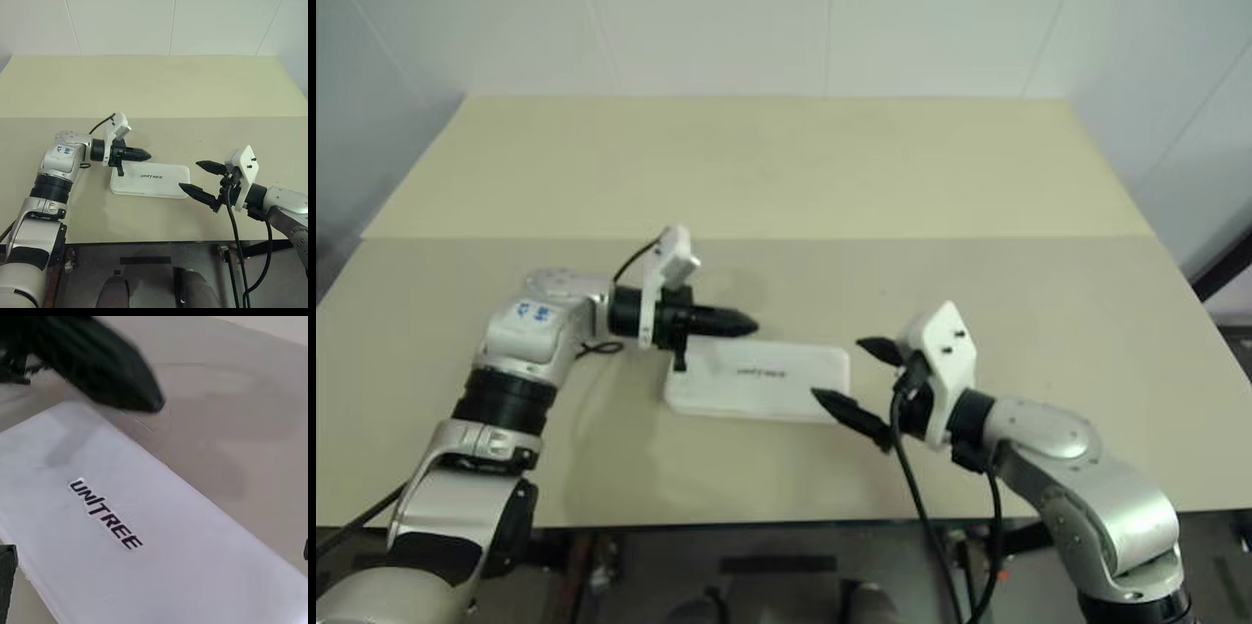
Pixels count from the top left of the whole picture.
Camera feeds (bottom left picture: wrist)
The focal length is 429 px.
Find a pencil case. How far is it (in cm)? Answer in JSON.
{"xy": [146, 585], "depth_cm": 18.6}
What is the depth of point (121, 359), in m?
0.189
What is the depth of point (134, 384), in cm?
19.0
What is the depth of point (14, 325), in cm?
20.2
